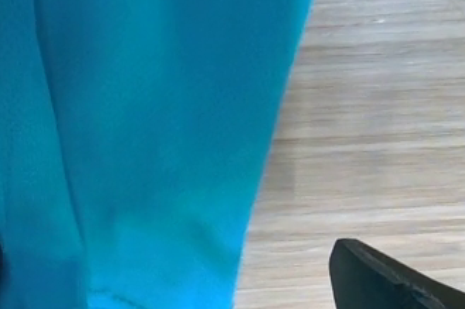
Along the gripper's forward direction, how far do the fingertips have left to the teal t-shirt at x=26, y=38? Answer in a sentence.
The approach-axis offset between the TCP and the teal t-shirt is 0.028 metres.
If I wanted my jaws lined up with the teal t-shirt, how far would I slide sideways? Answer in a sentence.
Seen from the wrist camera, the teal t-shirt is offset from the fingertips by 0.033 metres to the left.
